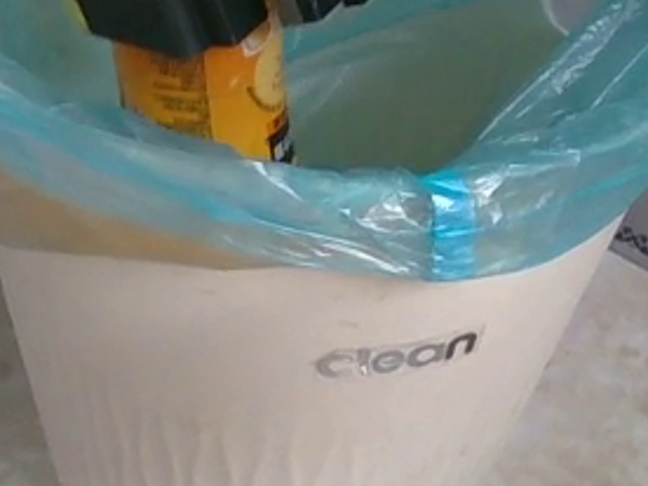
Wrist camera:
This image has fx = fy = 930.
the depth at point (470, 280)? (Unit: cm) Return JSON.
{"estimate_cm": 25.2}
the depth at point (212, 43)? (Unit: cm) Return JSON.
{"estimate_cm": 24.3}
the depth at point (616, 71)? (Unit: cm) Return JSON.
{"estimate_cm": 26.4}
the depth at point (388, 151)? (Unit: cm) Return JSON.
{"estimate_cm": 44.1}
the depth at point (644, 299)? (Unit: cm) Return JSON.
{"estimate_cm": 63.5}
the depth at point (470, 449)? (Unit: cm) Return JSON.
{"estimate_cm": 34.7}
